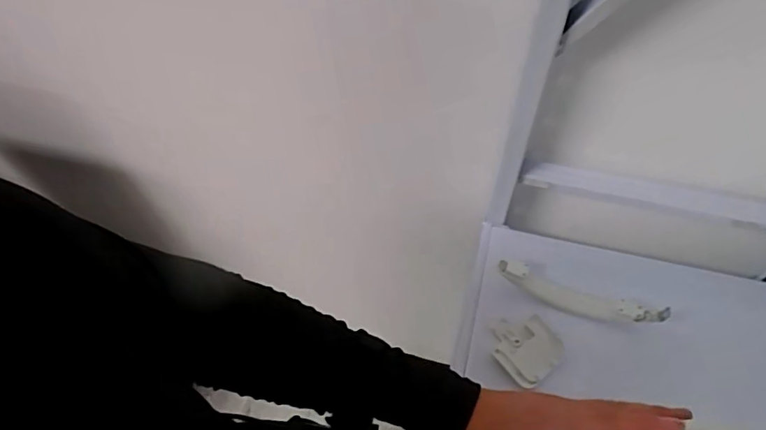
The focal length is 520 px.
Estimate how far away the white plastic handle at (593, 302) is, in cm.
60.8
